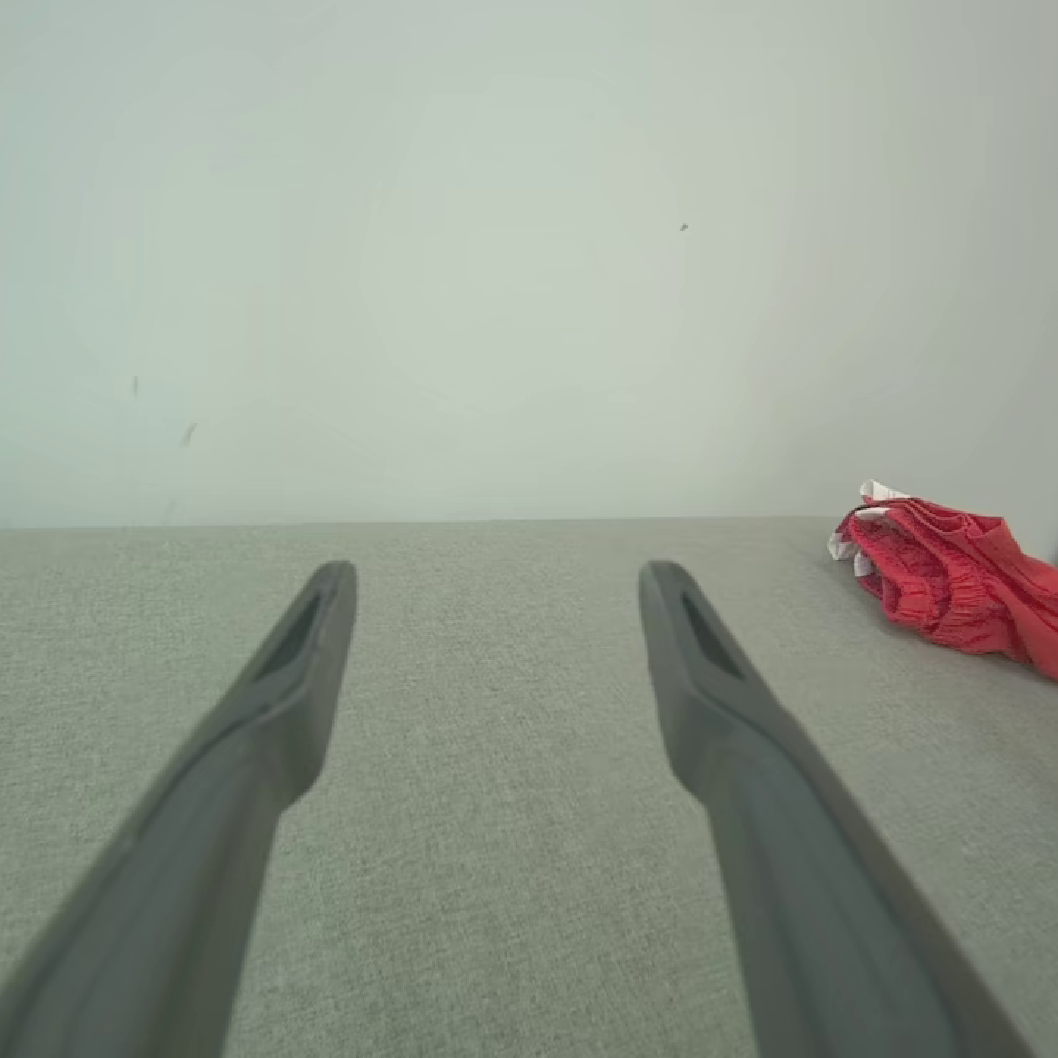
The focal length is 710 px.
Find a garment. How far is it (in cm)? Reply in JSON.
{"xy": [964, 589], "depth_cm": 40.3}
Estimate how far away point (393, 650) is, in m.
0.319
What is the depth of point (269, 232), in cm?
46.3
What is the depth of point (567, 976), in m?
0.209
